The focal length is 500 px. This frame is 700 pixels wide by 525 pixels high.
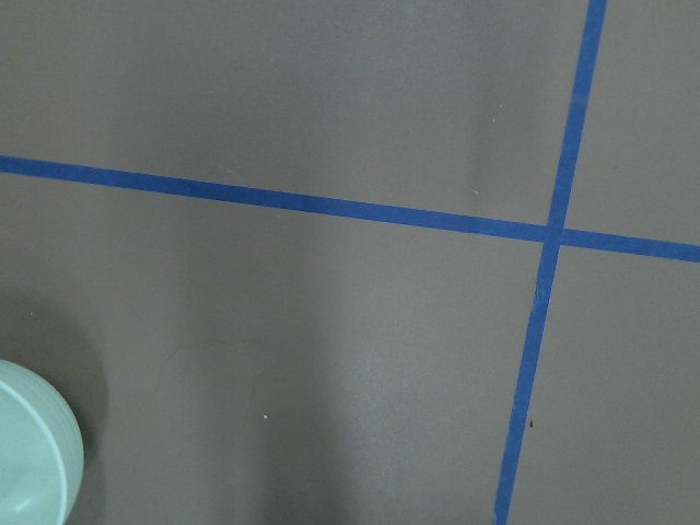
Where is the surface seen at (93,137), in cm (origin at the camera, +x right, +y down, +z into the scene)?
(-15.2, -7.3, 29.9)

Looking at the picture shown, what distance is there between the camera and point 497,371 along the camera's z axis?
0.313m

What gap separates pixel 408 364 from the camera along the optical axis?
31.4cm

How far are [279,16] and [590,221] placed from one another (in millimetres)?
215

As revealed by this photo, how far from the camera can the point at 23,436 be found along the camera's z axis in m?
0.322

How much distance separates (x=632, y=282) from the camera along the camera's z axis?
0.993ft

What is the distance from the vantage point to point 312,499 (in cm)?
33.0

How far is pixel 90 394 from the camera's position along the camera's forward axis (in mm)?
324

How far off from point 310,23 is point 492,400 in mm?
251

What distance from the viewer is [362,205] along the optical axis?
11.83 inches

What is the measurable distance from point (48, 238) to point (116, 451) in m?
0.143

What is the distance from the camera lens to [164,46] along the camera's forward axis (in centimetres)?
29.0

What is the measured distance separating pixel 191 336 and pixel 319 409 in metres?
0.093

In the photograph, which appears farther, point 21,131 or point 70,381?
point 70,381

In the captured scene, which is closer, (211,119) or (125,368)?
(211,119)

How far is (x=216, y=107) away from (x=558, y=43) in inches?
7.81

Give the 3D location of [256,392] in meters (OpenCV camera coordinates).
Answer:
(-0.059, 0.083, 0.320)

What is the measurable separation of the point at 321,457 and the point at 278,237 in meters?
0.145

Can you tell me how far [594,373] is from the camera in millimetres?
312

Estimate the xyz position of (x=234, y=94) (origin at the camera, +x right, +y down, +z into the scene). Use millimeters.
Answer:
(-67, -97, 293)

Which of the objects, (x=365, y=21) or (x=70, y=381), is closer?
(x=365, y=21)
